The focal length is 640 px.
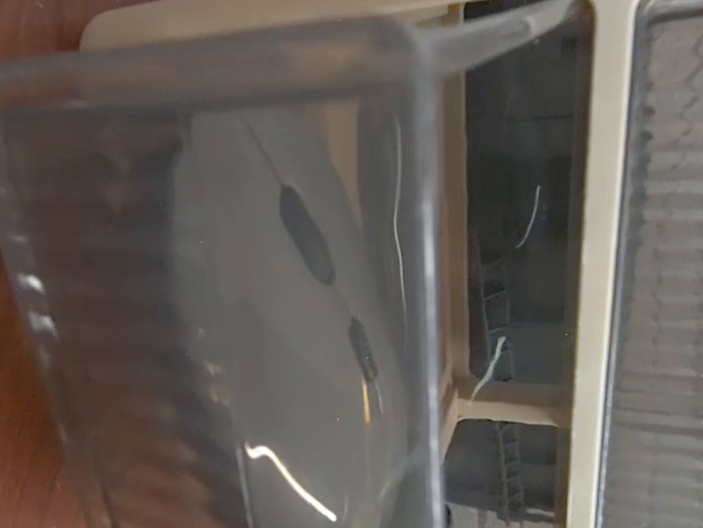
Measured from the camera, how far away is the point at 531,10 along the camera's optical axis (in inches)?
6.03

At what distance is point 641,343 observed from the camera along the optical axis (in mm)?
178

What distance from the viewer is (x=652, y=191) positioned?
16.5cm

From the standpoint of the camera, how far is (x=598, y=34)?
15.5 centimetres

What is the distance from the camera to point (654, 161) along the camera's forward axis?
0.534 feet

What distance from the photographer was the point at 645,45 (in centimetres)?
15.5

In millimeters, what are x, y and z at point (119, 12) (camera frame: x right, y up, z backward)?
(-75, 74, -211)

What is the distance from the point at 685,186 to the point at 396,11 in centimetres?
8.1

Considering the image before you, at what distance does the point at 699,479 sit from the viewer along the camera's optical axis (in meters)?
0.186

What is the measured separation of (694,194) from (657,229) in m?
0.011

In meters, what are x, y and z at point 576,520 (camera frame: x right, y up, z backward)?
(0.070, -0.076, -0.201)

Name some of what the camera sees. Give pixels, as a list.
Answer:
- open drawer [128, 361]

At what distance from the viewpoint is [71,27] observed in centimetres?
20.9
